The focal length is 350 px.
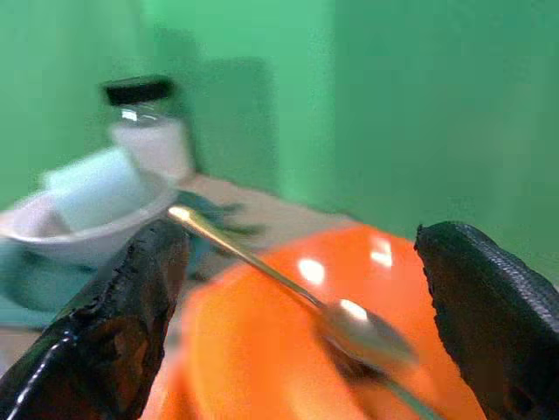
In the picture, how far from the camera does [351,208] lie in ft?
1.254

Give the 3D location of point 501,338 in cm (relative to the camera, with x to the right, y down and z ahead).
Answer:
(4.3, 2.5, 6.7)

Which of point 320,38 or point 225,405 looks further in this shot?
point 320,38

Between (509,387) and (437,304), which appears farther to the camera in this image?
(437,304)

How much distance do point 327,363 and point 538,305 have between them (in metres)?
0.183

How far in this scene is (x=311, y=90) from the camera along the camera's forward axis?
36.3 cm

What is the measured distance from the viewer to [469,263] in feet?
0.251

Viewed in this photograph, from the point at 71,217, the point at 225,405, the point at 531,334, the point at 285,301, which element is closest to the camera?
the point at 531,334

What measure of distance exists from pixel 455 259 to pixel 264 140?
1.221 ft

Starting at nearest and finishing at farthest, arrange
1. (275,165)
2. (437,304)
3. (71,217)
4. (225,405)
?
(437,304)
(225,405)
(71,217)
(275,165)

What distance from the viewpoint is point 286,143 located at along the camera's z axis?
0.413 m

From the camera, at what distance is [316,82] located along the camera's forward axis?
0.356 metres

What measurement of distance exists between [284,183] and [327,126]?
10.2cm

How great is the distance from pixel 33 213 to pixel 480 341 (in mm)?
401

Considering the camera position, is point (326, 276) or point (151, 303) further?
point (326, 276)

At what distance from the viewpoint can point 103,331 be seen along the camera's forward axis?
6.1cm

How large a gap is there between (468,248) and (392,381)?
0.159 metres

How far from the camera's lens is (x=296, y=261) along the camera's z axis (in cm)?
25.4

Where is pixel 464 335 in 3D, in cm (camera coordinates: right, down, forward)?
(4.2, 2.9, 8.0)

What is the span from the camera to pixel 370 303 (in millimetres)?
246

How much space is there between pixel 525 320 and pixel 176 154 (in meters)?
0.499

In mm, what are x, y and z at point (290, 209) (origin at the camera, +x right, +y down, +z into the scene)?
(16, 5, 434)

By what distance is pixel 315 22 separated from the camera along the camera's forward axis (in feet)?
1.093
